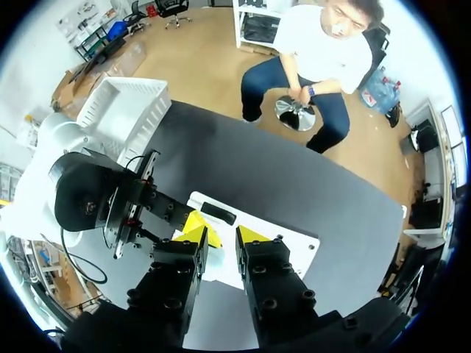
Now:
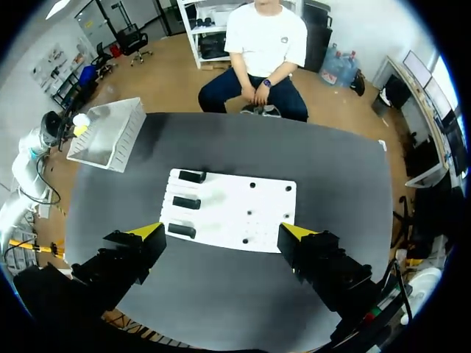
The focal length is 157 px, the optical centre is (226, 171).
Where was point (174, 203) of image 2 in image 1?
hidden
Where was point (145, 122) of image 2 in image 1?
[167, 113]
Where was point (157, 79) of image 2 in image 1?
[191, 48]
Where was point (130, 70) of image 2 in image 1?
[163, 33]
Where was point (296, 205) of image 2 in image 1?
[311, 261]
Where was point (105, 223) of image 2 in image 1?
hidden
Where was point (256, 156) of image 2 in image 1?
[292, 202]
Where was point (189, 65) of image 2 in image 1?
[228, 41]
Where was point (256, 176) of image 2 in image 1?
[285, 225]
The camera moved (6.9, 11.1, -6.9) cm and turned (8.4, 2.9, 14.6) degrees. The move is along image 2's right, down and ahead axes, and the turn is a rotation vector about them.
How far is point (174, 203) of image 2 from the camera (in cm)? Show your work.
Match in image 1: hidden, so can't triangulate
Depth by eye ≈ 31.7 cm
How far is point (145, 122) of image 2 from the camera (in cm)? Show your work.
Match in image 1: (167, 113)
Lens distortion: too large to triangulate
Depth by eye ≈ 45.6 cm
